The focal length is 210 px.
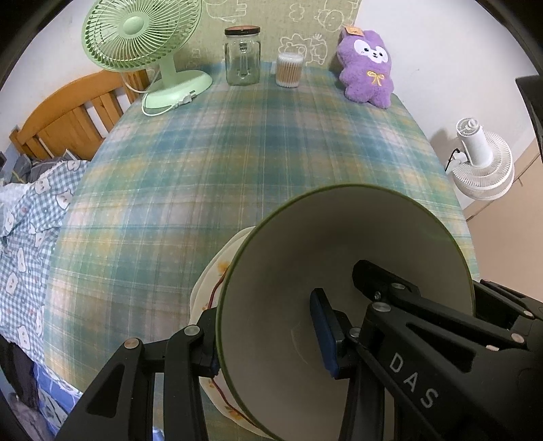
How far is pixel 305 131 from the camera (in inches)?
11.78

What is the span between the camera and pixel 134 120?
0.308m

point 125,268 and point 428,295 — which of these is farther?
point 125,268

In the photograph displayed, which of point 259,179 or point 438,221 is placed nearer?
point 438,221

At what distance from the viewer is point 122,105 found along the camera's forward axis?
1.465 feet

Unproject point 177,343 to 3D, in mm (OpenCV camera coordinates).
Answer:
(-37, 41, 67)

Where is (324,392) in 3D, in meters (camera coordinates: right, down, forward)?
(0.029, 0.088, 0.091)

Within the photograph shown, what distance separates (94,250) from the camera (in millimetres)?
199

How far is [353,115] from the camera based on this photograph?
1.103 feet

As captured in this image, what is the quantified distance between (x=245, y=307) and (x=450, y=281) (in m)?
0.111

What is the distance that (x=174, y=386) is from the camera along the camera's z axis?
4.6cm

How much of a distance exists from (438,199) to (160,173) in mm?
439

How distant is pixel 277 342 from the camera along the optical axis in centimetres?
10.5

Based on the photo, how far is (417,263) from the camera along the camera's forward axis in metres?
0.100

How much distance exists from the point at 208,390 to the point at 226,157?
0.268 metres

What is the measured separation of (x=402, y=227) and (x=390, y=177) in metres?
0.224
